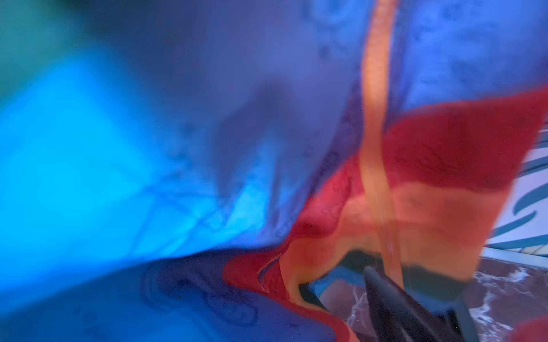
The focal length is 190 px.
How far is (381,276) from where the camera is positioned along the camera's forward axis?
3.30 inches

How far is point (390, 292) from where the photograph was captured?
0.08 m

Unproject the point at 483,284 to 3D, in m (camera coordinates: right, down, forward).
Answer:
(0.372, 0.189, 0.333)

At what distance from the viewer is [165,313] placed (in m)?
0.09

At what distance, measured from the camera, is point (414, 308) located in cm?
6.8

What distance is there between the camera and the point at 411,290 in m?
0.17

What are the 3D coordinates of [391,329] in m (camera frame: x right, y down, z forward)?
(0.051, 0.063, 0.080)

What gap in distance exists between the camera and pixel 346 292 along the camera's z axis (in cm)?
35.8

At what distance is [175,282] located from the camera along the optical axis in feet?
0.31

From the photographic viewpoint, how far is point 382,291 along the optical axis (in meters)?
0.08

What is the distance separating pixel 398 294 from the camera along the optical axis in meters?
0.07

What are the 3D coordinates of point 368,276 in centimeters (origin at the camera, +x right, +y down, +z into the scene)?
(4.8, 4.9, 9.3)
